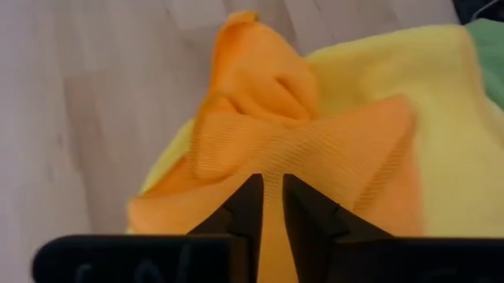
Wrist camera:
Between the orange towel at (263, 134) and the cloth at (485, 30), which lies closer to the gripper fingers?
orange towel
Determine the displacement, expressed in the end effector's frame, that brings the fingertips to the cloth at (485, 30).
right: 6.1 inches, up: 2.8 inches, forward: 3.9 inches
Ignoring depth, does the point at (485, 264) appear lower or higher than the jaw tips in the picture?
lower
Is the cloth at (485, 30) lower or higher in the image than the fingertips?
higher
